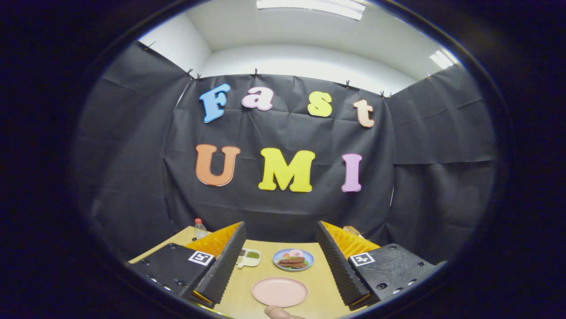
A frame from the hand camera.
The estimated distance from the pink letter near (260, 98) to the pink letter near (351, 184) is 96.3 centimetres.
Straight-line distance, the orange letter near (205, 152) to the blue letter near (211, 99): 47.2 centimetres.
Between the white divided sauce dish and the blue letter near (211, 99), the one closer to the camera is the white divided sauce dish.
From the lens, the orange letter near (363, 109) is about 96.0 centimetres away.
